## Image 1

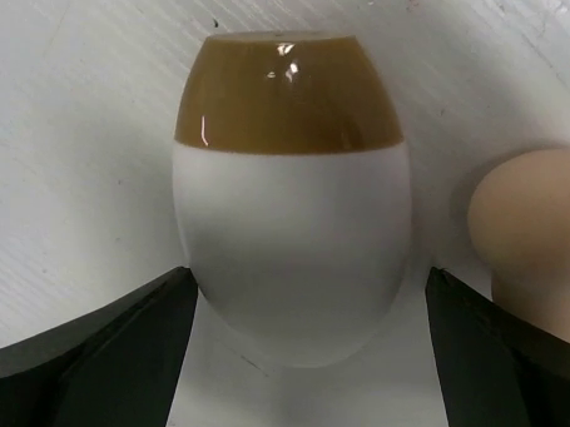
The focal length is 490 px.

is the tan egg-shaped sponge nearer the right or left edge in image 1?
right
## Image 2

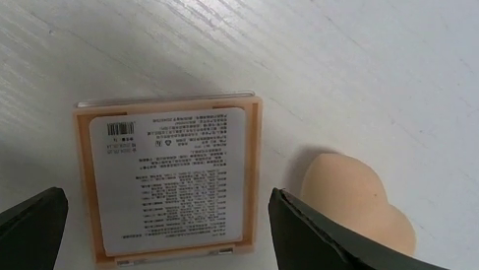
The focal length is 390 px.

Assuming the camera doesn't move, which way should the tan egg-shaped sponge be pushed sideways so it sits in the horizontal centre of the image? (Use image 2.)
left
